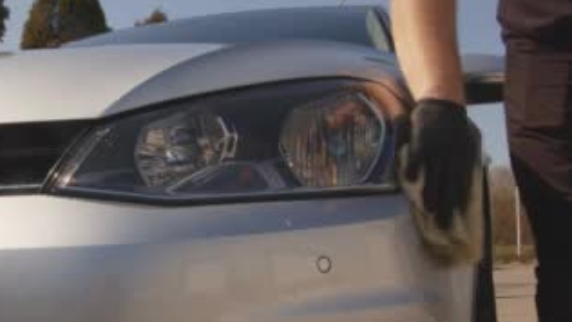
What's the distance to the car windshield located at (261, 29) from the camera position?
331.0 centimetres.
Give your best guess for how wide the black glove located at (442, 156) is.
10.7 centimetres.
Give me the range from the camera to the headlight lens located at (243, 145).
194.9 centimetres.
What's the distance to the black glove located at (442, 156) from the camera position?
188.2 centimetres.
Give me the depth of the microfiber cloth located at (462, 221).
190.4 centimetres.
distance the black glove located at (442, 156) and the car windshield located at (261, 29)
148.4 centimetres.
